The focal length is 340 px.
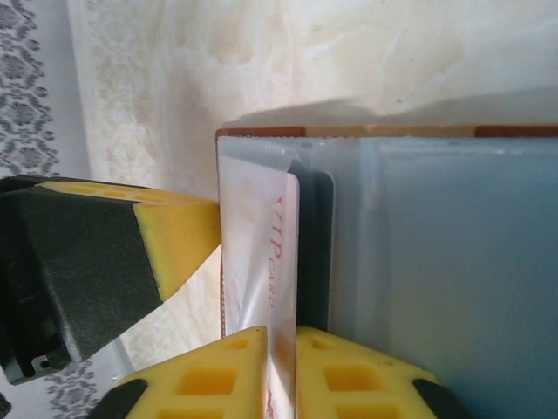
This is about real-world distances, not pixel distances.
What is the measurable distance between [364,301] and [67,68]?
0.555m

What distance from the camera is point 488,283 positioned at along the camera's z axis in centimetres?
5.8

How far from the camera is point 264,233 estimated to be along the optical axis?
0.317ft

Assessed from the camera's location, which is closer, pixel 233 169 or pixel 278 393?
pixel 278 393

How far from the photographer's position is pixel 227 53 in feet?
0.407

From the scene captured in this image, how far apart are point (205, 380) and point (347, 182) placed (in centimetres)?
5.4

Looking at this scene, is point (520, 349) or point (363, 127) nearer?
point (520, 349)

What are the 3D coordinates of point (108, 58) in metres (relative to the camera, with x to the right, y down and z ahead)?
(-0.142, -0.129, 0.283)

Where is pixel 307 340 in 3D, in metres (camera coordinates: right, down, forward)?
(0.007, 0.030, 0.080)

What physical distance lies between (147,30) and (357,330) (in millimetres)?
194

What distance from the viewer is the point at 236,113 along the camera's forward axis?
12.6 centimetres

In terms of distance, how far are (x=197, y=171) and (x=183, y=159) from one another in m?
0.018

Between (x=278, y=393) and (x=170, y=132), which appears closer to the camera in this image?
(x=278, y=393)

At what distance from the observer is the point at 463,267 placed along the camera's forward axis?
0.061m

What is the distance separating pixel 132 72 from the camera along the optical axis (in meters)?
0.229

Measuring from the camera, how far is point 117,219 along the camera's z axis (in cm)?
10.7

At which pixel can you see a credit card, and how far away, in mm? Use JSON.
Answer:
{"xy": [262, 252], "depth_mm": 99}

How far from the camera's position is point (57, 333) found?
0.115 metres
